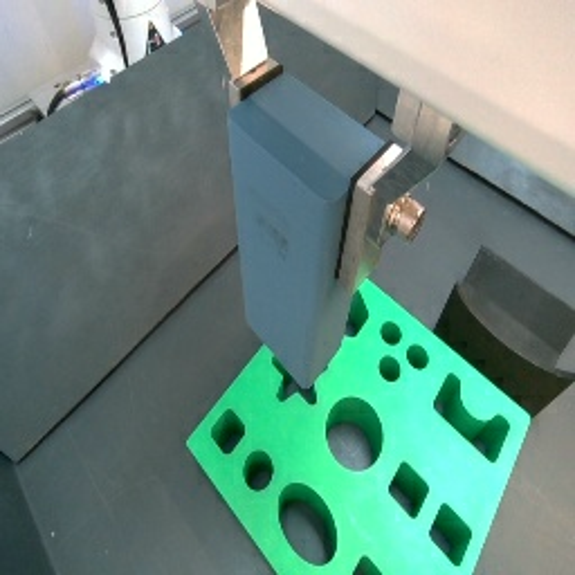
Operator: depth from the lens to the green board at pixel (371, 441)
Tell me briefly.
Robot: It's about 14.1 inches away.
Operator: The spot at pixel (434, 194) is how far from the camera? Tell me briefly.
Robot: Close to 21.2 inches.
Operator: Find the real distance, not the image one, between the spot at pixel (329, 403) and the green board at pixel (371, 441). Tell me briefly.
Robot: About 2.4 inches apart.
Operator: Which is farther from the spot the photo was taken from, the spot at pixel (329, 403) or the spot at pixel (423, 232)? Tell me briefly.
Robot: The spot at pixel (423, 232) is more distant.
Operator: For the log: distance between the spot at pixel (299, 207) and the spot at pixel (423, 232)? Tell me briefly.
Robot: Around 17.2 inches.
